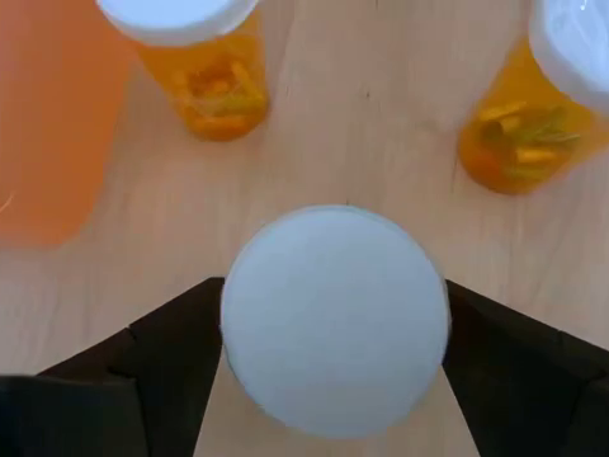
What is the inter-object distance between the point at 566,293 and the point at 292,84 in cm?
13.0

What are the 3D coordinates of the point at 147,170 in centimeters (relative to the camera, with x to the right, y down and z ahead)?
(-6.2, -2.3, 16.1)

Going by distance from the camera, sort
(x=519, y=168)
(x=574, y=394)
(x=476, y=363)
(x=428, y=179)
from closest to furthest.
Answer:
1. (x=574, y=394)
2. (x=476, y=363)
3. (x=519, y=168)
4. (x=428, y=179)

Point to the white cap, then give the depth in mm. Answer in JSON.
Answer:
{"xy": [248, 316], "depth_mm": 76}

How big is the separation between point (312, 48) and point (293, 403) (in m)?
0.15

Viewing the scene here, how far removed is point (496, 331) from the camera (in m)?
0.08

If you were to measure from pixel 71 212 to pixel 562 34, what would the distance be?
162 millimetres

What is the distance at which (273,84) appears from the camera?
0.17 metres

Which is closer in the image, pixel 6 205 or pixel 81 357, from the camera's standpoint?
pixel 81 357

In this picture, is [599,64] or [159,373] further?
[599,64]

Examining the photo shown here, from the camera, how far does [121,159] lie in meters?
0.16

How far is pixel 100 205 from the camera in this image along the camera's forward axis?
0.16m

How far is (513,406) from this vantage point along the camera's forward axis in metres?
0.07

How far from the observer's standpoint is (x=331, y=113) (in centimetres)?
16.8

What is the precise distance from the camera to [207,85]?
0.13 metres

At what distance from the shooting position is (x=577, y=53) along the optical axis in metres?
0.10

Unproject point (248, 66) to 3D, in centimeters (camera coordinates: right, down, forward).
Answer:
(-1.8, -5.1, 12.9)

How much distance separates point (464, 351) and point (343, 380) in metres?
0.03
